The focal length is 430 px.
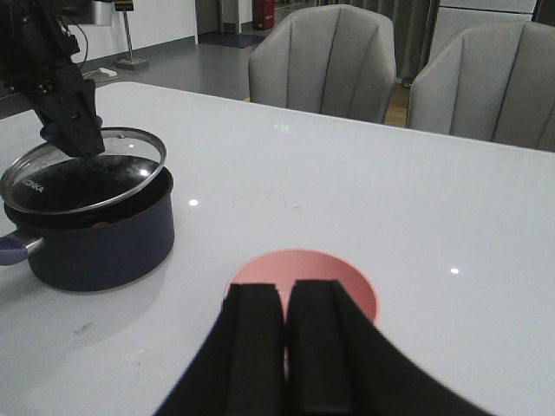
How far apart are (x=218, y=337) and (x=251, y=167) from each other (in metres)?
0.639

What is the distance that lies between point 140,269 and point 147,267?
1.0 cm

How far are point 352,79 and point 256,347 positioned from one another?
4.439 ft

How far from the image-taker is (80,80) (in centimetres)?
39.2

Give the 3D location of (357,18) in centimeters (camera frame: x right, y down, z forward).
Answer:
(25.8, -55.8, 133.6)

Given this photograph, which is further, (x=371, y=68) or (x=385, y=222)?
(x=371, y=68)

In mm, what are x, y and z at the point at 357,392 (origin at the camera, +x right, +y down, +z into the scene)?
(14, 32, 72)

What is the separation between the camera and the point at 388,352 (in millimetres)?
78

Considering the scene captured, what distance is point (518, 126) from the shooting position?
1.170m

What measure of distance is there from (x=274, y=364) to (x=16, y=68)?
15.33 inches

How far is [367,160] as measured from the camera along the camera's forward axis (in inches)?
29.52

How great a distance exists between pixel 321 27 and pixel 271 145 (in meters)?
0.748

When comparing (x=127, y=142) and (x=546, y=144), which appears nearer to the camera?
(x=127, y=142)

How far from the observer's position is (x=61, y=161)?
50.4 cm

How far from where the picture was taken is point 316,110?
145.8 centimetres

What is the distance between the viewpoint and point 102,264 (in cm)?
43.5

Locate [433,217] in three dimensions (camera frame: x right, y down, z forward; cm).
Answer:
(21.9, 2.8, 59.3)

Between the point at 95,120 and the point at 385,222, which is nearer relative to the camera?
the point at 95,120

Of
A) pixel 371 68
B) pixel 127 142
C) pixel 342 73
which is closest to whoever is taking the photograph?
pixel 127 142

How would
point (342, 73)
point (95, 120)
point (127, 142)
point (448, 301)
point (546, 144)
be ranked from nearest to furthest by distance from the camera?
1. point (95, 120)
2. point (448, 301)
3. point (127, 142)
4. point (546, 144)
5. point (342, 73)

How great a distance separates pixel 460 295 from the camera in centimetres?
46.2

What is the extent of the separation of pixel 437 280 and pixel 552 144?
2.801 ft

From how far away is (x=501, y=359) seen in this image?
1.282 feet
